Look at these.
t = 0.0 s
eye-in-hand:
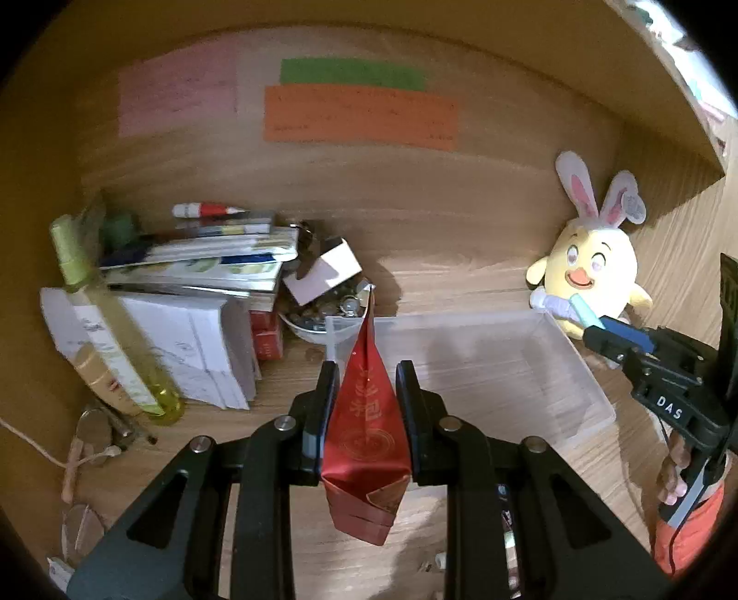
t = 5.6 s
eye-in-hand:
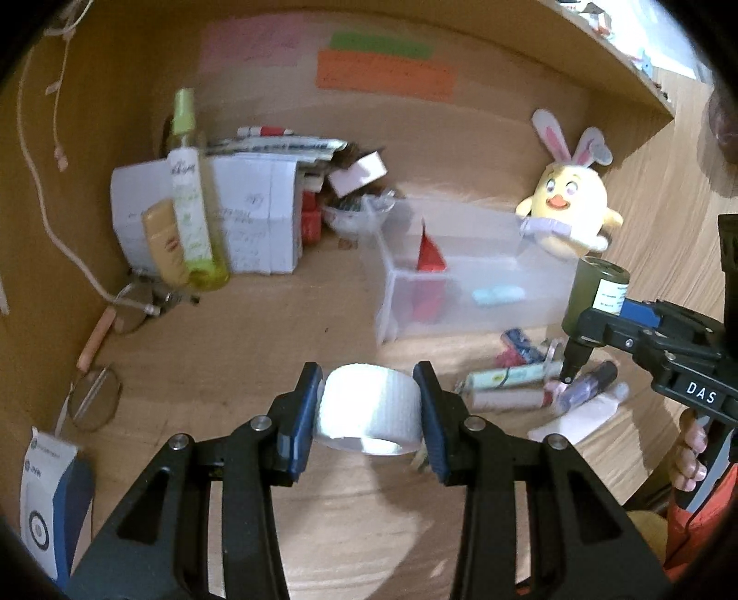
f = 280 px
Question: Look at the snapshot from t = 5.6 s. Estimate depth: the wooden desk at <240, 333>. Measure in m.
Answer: about 0.244 m

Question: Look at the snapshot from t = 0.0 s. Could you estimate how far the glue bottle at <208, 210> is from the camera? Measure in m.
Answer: about 0.258 m

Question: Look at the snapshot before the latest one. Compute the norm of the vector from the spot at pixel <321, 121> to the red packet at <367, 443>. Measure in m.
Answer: about 0.282 m

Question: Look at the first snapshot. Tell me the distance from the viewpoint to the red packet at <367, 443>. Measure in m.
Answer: about 0.071 m

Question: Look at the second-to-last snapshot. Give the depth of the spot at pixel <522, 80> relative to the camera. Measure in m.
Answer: about 0.229 m

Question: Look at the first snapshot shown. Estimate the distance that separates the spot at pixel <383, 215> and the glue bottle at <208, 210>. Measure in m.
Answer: about 0.200 m

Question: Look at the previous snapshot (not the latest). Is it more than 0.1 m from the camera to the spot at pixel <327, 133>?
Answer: yes

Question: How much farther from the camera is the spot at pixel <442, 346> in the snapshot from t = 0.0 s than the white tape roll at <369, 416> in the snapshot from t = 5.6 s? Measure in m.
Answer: 0.215 m

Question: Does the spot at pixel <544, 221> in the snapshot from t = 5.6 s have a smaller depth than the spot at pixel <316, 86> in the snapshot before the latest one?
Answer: no

